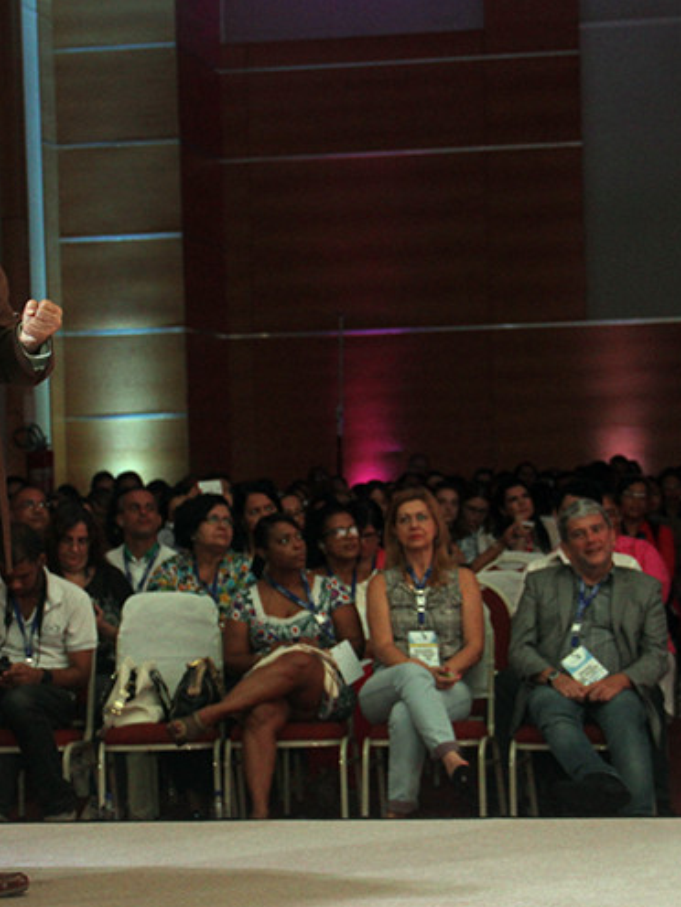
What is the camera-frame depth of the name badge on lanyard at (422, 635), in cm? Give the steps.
Edges: (414, 576), (426, 667)
True size parallel to the image plane ≈ 28.2 cm
Size in pixels = √((426 - 414)² + (667 - 576)²) = 92 px
Focal length ≈ 1820 px
Depth = focal length × true size / size in pixels = 1820 × 28.2 / 92 = 557.9 cm
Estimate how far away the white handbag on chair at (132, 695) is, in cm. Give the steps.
Edges: (103, 706), (168, 706)
True size parallel to the image plane ≈ 20.3 cm
Size in pixels = 168 - 103 = 65 px
Depth = focal length × true size / size in pixels = 1820 × 20.3 / 65 = 568.4 cm
